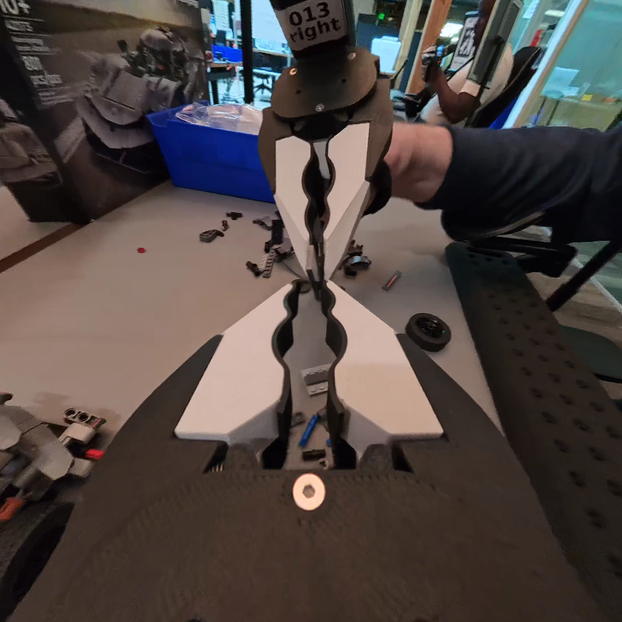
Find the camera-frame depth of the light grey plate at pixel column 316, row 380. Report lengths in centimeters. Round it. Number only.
22

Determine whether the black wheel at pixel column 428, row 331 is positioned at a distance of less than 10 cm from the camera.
Nope

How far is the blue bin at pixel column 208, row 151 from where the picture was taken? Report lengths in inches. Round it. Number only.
16

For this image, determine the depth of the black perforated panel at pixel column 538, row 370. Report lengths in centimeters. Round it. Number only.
24

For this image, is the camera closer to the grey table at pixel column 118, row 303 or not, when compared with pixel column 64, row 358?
Nope

